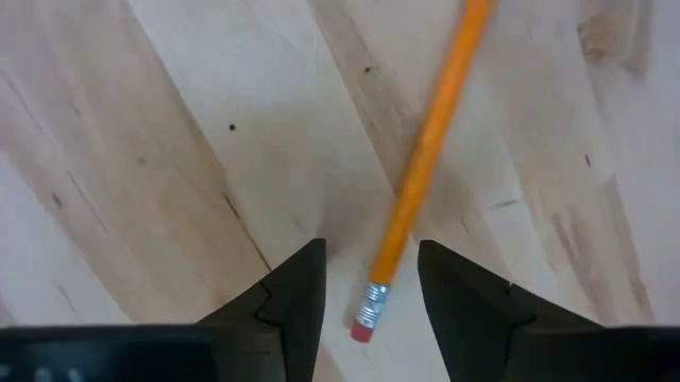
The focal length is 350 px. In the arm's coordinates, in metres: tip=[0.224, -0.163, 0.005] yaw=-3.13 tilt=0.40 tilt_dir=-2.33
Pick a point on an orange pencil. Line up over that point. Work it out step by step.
Orange pencil: at (471, 28)
Where the gripper would land: (373, 253)
Gap right in the image ≈ 0.032 m
Gap up in the image ≈ 0.073 m
Image right, in the arm's axes = (cos(yaw), sin(yaw)) = (cos(-3.13), sin(-3.13)) = (-1.000, -0.012)
Image up, in the arm's axes = (-sin(yaw), cos(yaw)) = (0.012, -1.000)
Move = gap right × image right + gap up × image up = 0.032 × (-1.000, -0.012) + 0.073 × (0.012, -1.000) = (-0.031, -0.073) m
Target = tip + move = (0.224, -0.163) + (-0.031, -0.073) = (0.193, -0.236) m
Distance to move = √((-0.031)² + (-0.073)²) = 0.079 m
Already lined up (within 0.02 m)? 0.079 ≥ 0.02, so no
